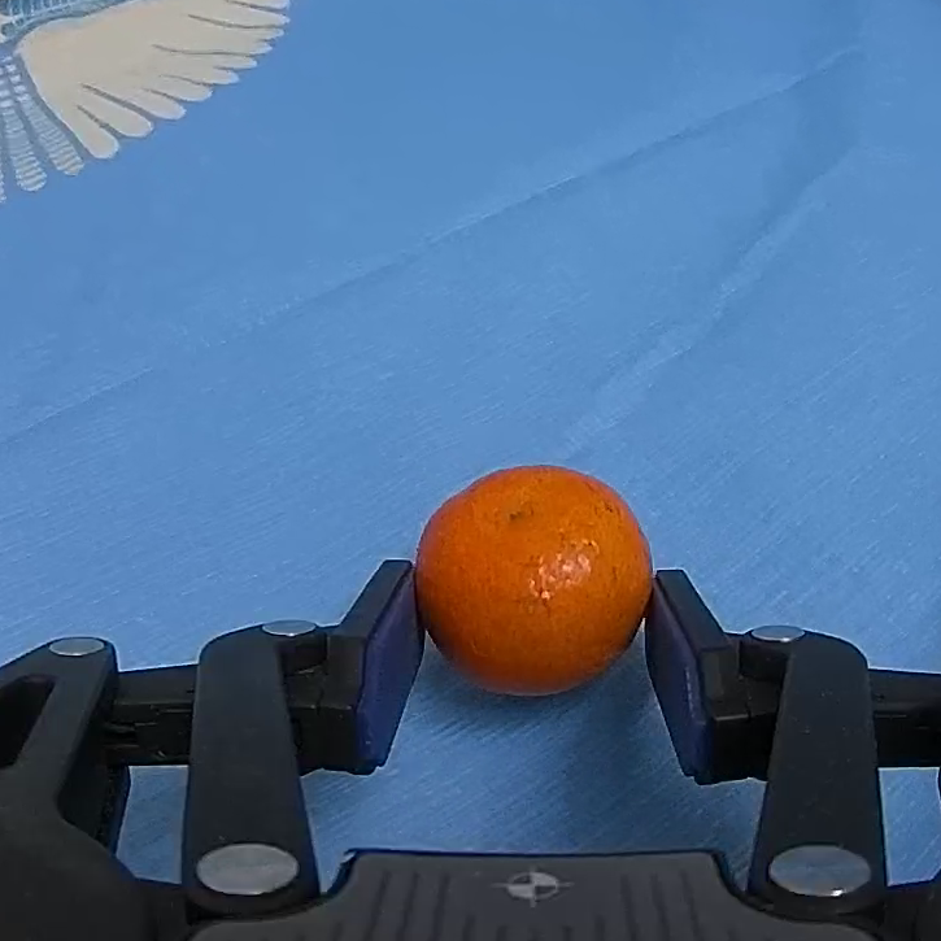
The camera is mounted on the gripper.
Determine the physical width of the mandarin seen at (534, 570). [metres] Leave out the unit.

0.032

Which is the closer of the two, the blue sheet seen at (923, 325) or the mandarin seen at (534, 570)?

mandarin

